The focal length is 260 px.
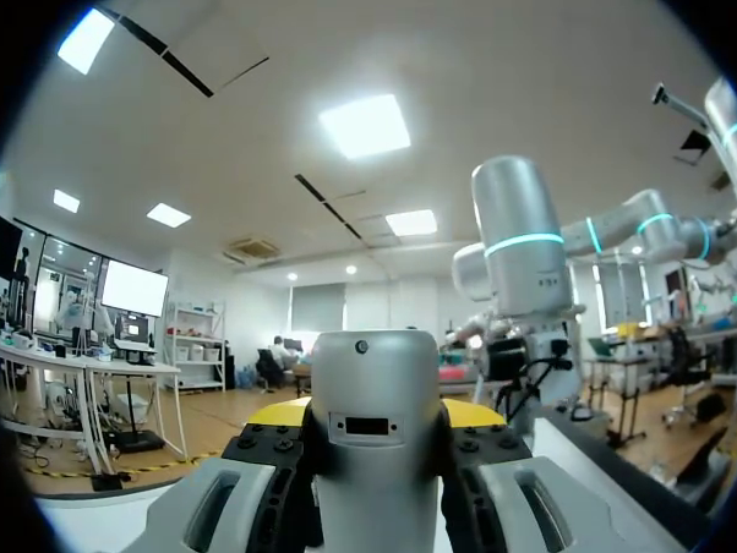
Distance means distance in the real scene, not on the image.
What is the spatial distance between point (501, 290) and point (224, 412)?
3.638m

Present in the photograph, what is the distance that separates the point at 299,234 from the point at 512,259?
3847 millimetres

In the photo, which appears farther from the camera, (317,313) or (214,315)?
(317,313)

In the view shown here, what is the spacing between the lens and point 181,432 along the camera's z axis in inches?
50.23

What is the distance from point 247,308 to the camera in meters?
5.158

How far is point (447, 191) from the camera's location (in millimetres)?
2774

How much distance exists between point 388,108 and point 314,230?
2.376 metres

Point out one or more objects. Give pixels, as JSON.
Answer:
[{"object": "probe", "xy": [376, 466]}]

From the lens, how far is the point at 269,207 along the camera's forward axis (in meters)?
3.036

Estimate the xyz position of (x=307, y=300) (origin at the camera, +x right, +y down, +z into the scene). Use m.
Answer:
(-1.353, 0.524, 5.665)

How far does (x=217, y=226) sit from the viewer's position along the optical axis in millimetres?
3376

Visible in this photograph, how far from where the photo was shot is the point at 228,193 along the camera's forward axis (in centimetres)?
266.1

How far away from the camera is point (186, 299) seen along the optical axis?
398.2 cm

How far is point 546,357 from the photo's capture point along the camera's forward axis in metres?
0.192

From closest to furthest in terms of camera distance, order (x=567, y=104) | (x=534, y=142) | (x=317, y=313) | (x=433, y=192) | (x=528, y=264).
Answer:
(x=528, y=264), (x=567, y=104), (x=534, y=142), (x=433, y=192), (x=317, y=313)

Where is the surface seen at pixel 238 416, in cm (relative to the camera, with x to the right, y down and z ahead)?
(-169.1, 174.8, 265.0)

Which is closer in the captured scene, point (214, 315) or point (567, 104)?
point (567, 104)

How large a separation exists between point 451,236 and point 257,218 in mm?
2890
